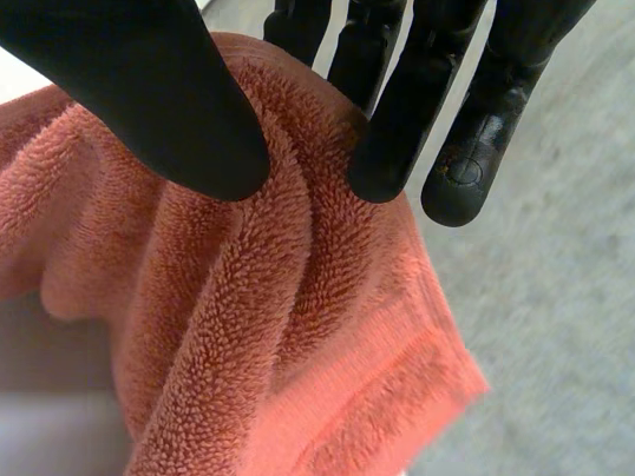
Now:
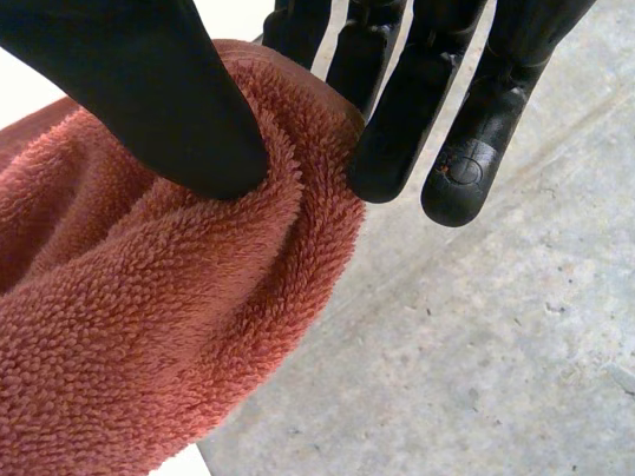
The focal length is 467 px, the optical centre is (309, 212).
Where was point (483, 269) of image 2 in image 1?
[628, 98]
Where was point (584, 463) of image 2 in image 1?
out of view
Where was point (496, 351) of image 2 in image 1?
out of view
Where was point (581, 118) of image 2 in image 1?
out of view
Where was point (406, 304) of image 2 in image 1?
[528, 148]
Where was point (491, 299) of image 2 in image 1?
out of view
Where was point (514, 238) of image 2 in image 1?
out of view
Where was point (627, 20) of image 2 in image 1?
out of view
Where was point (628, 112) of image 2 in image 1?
out of view
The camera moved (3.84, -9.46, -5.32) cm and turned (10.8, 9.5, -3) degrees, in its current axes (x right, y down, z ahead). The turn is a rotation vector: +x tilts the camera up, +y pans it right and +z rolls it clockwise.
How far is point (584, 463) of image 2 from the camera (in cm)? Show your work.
In image 1: out of view, so can't triangulate
Depth by eye: about 59.1 cm
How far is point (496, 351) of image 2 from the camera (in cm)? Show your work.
In image 1: out of view, so can't triangulate
Depth by eye: about 66.2 cm
